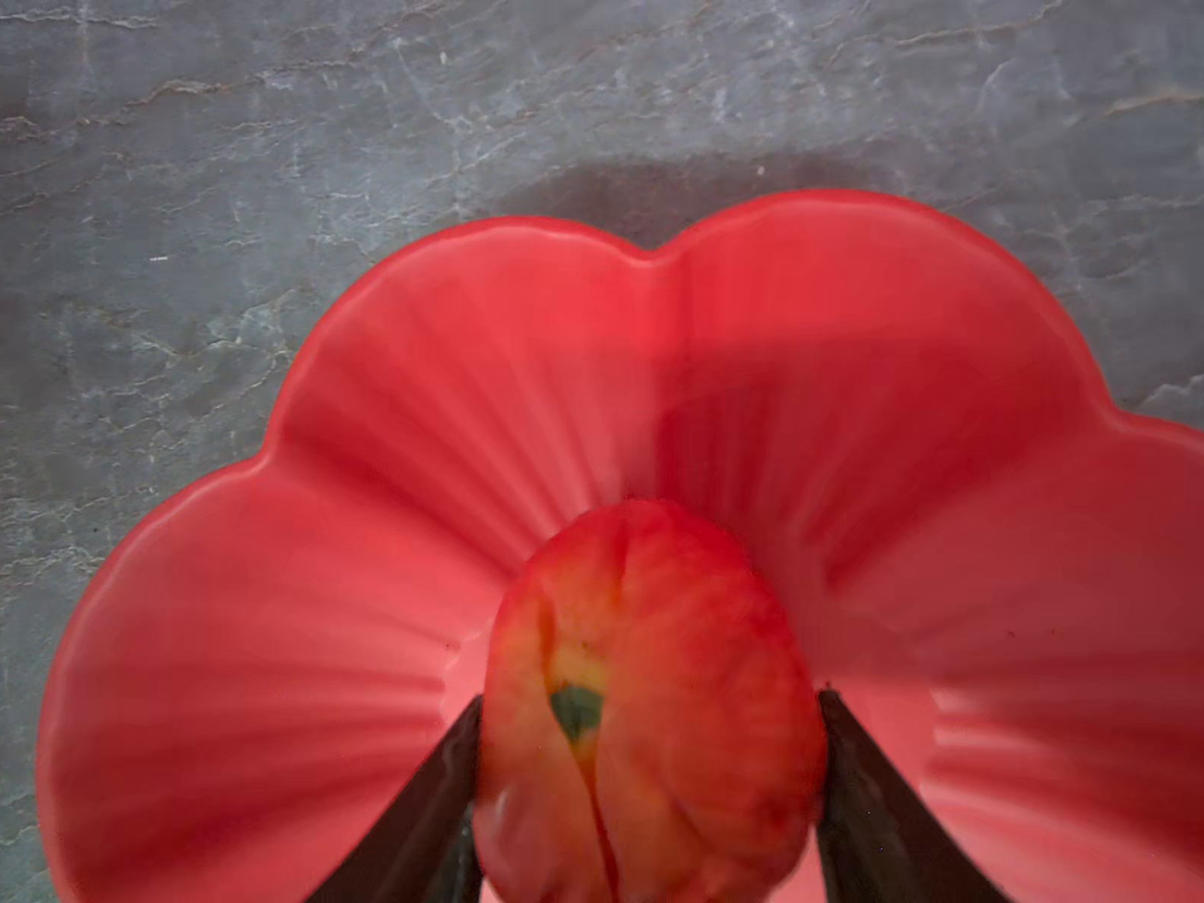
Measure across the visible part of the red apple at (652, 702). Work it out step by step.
True size ≈ 5.0 cm
Edge pixels: (484, 702), (816, 702)
Size in the image = 816 − 484 = 332 px
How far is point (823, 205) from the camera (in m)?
0.097
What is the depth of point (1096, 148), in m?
0.145
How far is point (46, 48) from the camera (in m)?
0.183
